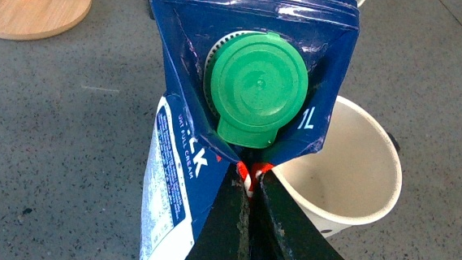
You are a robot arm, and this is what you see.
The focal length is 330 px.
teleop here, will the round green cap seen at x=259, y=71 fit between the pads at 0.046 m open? yes
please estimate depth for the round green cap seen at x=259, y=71 around 0.09 m
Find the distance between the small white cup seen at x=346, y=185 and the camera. around 0.26 m
